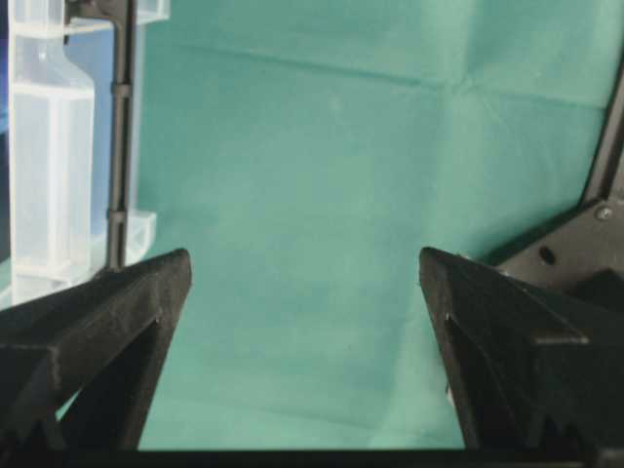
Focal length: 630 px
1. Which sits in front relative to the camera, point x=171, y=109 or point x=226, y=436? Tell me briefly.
Point x=171, y=109 is closer to the camera.
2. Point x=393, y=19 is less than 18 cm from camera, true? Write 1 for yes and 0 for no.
0
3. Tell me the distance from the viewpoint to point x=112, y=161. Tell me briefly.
Point x=112, y=161 sits about 27.3 cm away.
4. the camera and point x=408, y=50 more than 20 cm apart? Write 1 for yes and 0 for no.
1
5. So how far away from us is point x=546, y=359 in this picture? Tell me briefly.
Approximately 9.2 cm.
